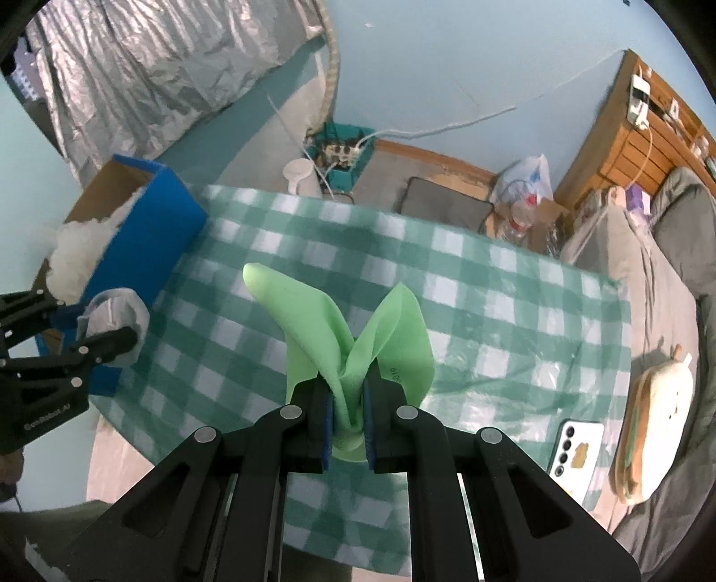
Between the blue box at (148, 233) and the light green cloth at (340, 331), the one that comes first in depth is the light green cloth.
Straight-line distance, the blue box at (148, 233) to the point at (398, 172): 46 in.
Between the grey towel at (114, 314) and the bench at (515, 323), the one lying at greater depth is the bench.
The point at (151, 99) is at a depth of 15 in.
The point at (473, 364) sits 9 in from the camera.
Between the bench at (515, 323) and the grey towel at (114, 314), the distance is 13 in.
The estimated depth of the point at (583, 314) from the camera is 9 in.
